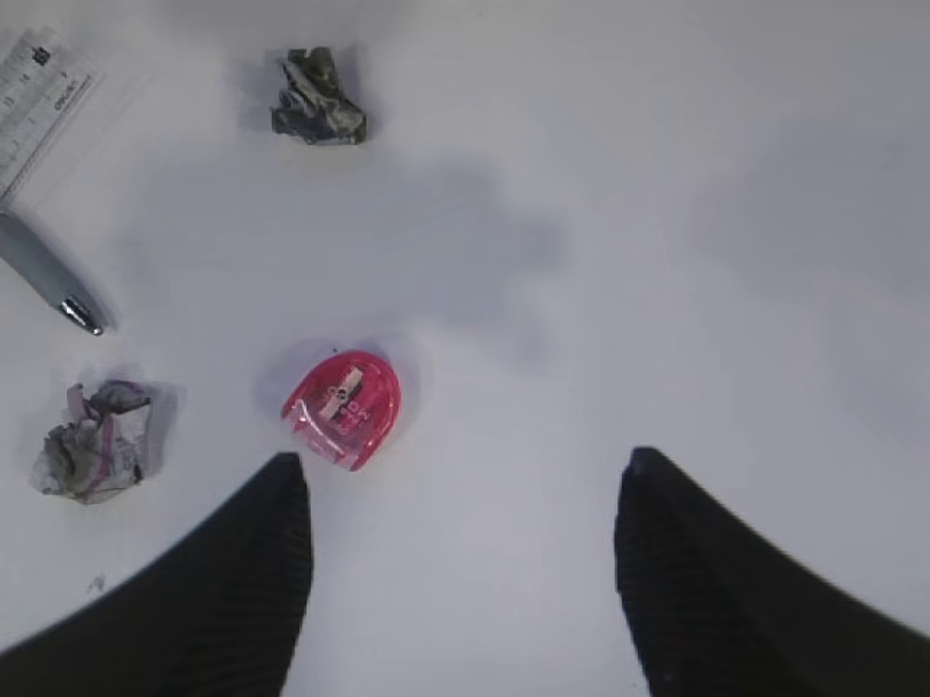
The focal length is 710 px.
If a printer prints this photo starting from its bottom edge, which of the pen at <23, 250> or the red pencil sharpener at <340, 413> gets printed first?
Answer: the red pencil sharpener
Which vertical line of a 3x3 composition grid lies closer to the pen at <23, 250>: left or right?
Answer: left
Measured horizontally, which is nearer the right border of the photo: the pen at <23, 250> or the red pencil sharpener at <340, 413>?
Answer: the red pencil sharpener
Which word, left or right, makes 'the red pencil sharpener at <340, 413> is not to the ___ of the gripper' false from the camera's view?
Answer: left
